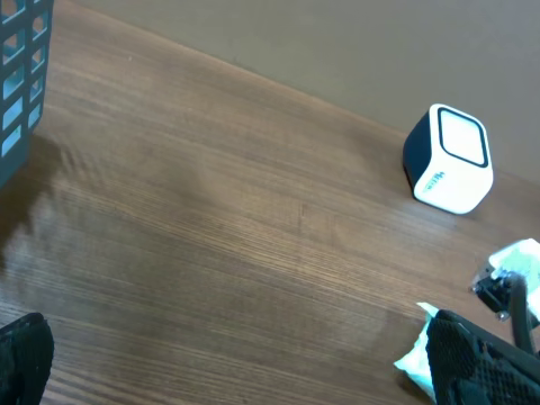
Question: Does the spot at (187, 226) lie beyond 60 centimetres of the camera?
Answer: no

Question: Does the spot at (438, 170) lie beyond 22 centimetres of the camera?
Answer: yes

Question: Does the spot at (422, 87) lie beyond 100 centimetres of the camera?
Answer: no

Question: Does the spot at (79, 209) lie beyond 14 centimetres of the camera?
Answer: yes

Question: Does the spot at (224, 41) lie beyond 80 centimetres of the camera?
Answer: no

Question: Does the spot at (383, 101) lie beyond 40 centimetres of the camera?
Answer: yes

